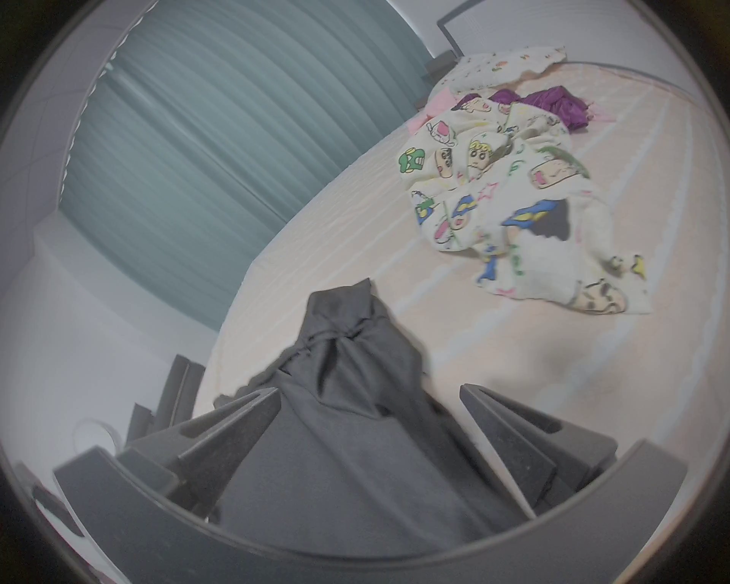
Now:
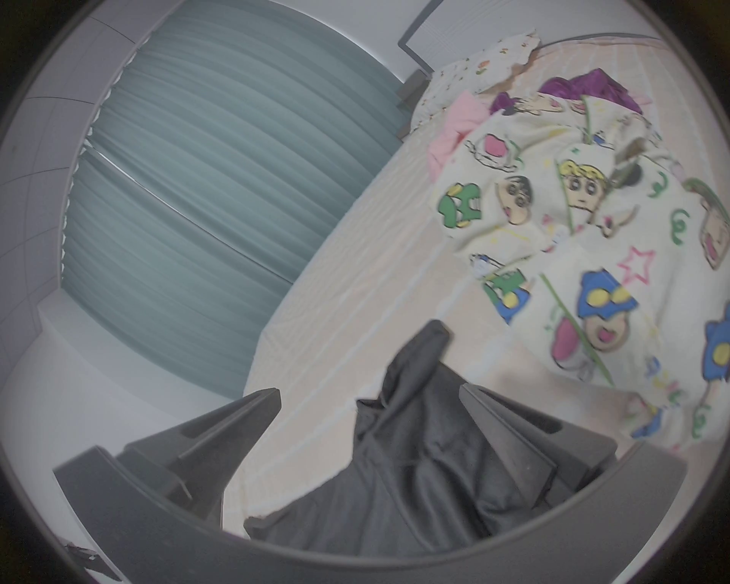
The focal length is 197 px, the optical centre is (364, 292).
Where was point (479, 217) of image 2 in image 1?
[420, 168]
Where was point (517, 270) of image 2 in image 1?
[431, 198]
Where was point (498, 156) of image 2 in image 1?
[444, 135]
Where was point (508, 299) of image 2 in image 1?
[422, 212]
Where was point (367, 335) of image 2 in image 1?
[342, 244]
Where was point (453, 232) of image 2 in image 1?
[403, 175]
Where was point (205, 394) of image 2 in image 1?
[191, 323]
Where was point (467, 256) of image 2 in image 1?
[410, 192]
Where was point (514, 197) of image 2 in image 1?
[445, 161]
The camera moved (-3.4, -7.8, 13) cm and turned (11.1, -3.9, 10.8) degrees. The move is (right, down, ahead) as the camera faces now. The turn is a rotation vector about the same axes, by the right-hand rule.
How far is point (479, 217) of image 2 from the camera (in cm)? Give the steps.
Match in image 1: (420, 168)
Lens distortion: too large to triangulate
Depth by eye ≈ 15.7 cm
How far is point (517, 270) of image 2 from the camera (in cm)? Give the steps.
Match in image 1: (431, 198)
Lens distortion: too large to triangulate
Depth by eye ≈ 13.3 cm
